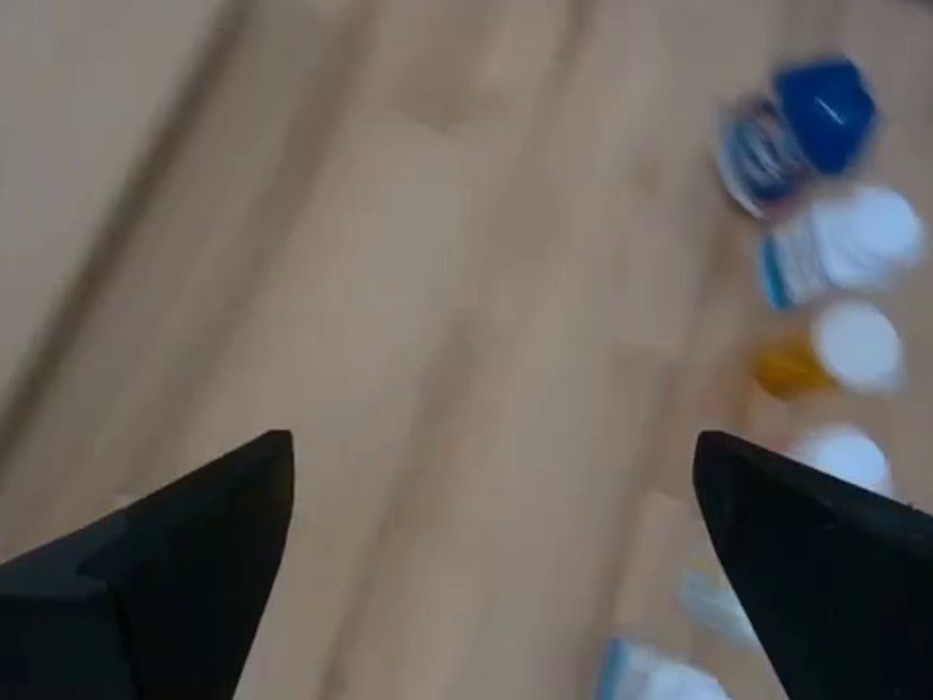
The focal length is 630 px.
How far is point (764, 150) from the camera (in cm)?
37.5
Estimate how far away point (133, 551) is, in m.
0.064
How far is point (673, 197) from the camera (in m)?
0.413
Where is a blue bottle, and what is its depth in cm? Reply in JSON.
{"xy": [797, 129], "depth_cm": 34.7}
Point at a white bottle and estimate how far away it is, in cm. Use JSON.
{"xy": [844, 245], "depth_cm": 33.6}
